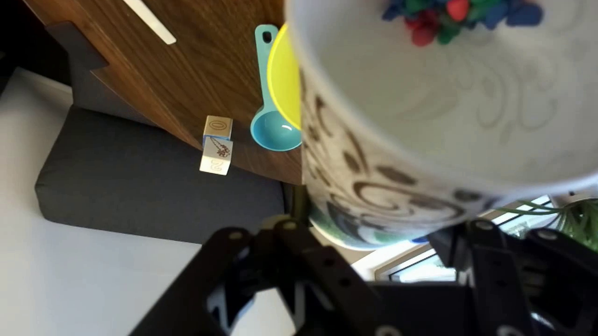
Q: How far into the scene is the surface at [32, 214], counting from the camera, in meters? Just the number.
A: 1.444
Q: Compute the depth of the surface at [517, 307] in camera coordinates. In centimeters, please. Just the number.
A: 7.6
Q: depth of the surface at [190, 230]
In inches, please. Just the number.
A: 59.3
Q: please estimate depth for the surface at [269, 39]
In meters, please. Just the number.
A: 0.322
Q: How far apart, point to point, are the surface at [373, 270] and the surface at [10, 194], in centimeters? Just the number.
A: 161.4
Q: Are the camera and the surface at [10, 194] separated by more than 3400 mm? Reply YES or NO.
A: NO.
